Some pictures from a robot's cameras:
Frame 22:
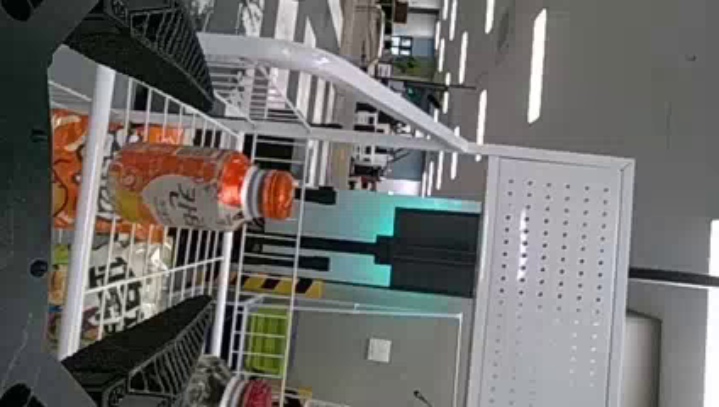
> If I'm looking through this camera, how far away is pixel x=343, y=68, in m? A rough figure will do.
0.3
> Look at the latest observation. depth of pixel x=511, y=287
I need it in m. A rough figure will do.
0.5
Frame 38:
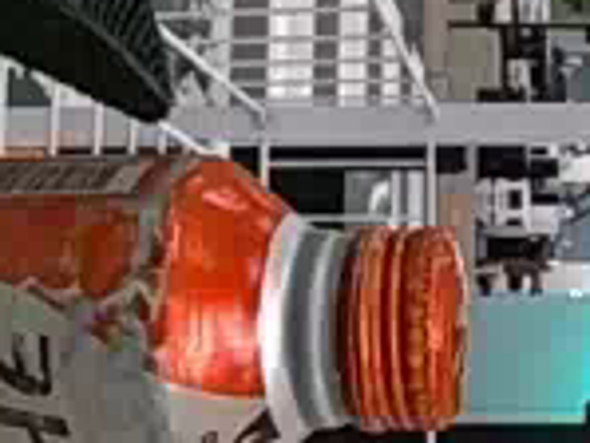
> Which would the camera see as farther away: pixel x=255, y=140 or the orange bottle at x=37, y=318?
pixel x=255, y=140
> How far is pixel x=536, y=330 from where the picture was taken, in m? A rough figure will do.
2.0
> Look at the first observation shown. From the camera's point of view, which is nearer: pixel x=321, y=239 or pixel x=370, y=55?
pixel x=321, y=239
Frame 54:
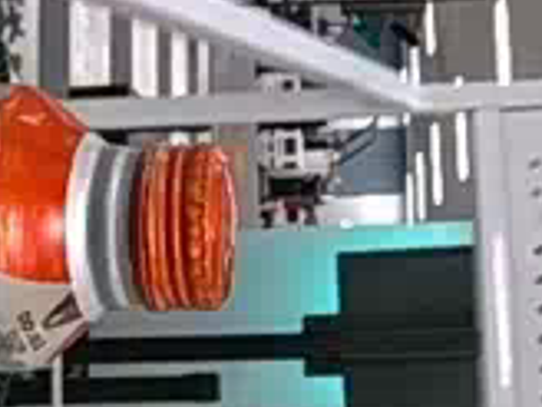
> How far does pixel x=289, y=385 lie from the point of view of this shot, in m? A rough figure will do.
2.0
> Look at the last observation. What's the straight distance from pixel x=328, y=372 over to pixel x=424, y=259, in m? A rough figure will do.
0.3
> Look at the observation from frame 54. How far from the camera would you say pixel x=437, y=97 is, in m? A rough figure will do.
0.4
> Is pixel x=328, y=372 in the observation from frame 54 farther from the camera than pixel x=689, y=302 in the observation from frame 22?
No.
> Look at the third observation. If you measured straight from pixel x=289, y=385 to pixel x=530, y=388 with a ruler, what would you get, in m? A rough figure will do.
1.7
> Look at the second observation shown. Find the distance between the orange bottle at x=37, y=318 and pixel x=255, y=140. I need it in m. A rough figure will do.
0.3
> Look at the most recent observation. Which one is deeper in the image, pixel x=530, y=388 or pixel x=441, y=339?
pixel x=441, y=339
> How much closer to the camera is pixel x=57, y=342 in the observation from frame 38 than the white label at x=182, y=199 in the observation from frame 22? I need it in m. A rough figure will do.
0.1
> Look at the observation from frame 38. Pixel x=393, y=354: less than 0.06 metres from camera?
No.
